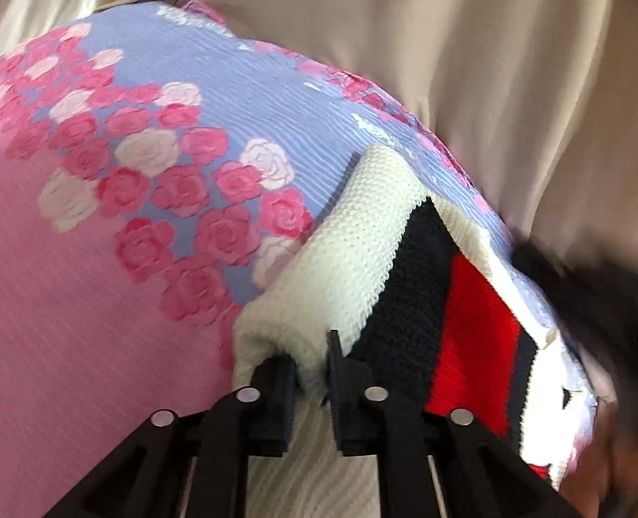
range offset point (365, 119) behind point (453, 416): 209 mm.
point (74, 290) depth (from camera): 89 mm.
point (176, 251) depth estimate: 122 mm.
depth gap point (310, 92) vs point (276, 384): 164 mm.
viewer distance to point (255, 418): 68 mm.
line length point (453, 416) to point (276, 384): 54 mm.
